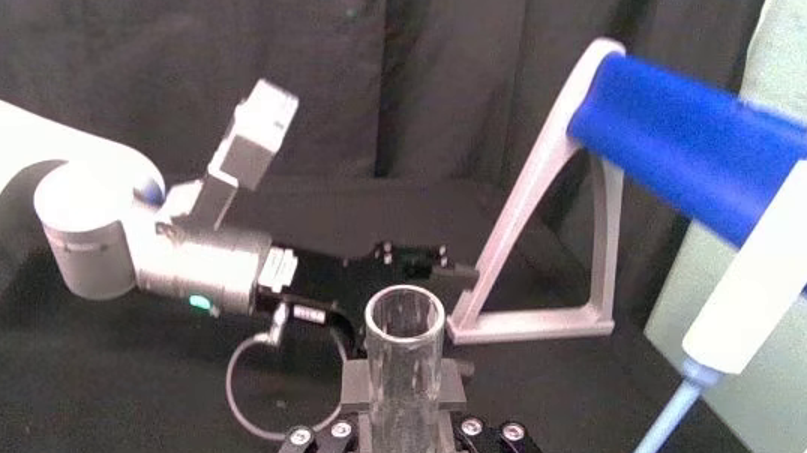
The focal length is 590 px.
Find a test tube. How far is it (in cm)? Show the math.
Position in the image: (405, 312)
Edge pixels: (371, 391), (438, 391)
Span in pixels = 438 - 371 = 67 px
True span ≈ 1.5 cm
Distance = focal length · true span / span in pixels = 590 · 1.5 / 67 = 13.2 cm
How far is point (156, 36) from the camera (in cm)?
75.6
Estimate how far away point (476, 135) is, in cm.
86.9
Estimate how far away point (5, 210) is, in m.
0.395
